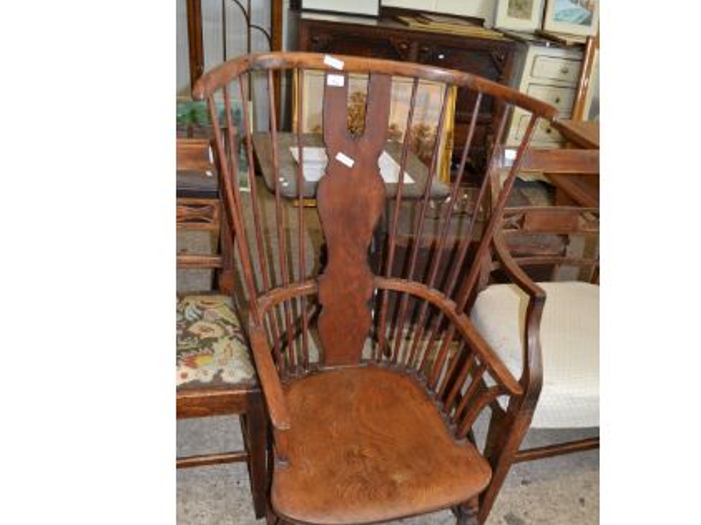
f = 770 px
I'd like to know the width of the carved splat located at x=351, y=218.
=> Something like 0.12 m.
Distance of the cream upholstered seat cushion located at x=555, y=348 from the lens?
=> Depth: 1.78 m.
What's the biggest dimension of the curved top rail located at x=362, y=65?
=> Roughly 0.64 m.
